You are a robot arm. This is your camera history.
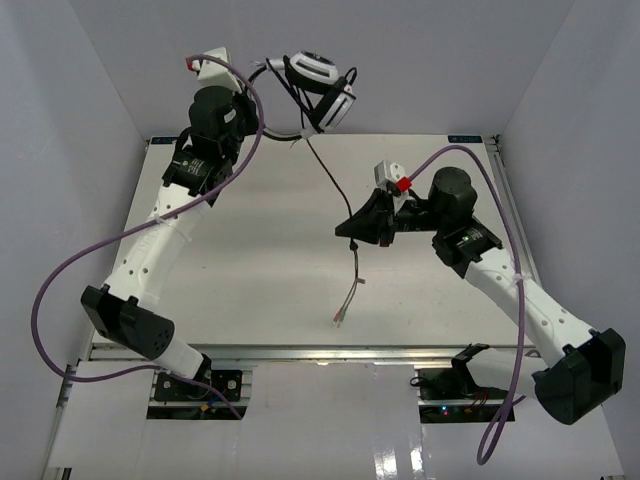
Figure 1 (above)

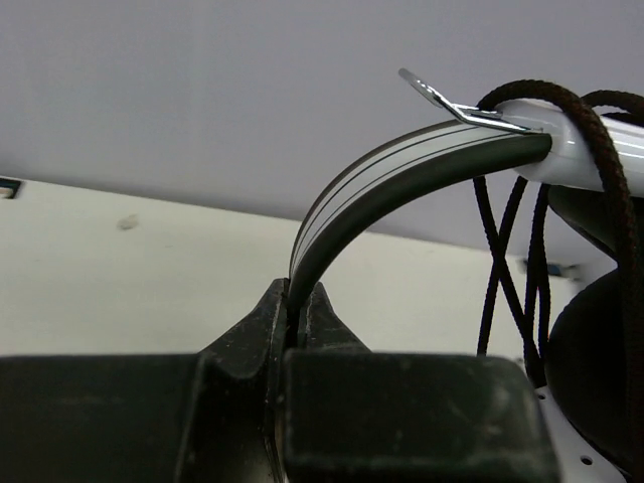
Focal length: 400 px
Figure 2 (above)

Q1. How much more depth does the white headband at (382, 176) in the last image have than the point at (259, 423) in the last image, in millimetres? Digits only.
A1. 40

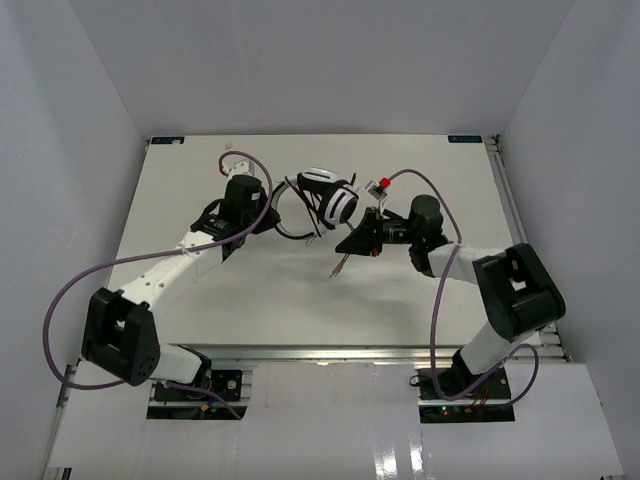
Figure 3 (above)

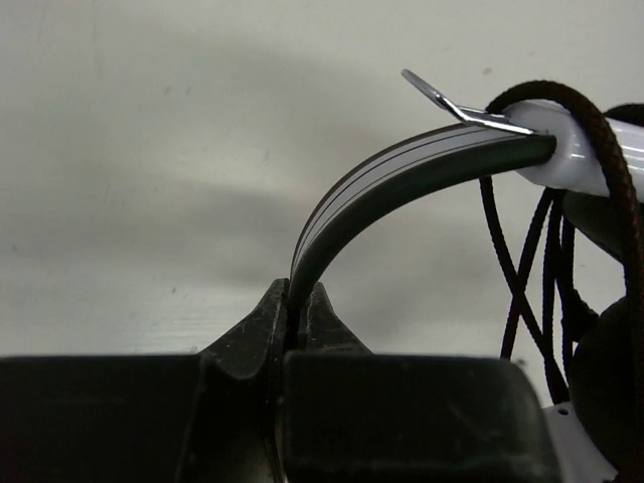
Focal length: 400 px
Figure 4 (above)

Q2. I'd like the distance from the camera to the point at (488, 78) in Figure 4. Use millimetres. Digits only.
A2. 385

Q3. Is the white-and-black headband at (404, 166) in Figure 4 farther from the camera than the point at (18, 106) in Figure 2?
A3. No

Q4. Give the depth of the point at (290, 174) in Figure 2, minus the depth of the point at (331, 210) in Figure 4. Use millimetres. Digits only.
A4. 478

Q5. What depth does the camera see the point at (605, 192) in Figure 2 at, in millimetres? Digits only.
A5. 101

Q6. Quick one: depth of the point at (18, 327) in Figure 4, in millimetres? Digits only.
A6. 231

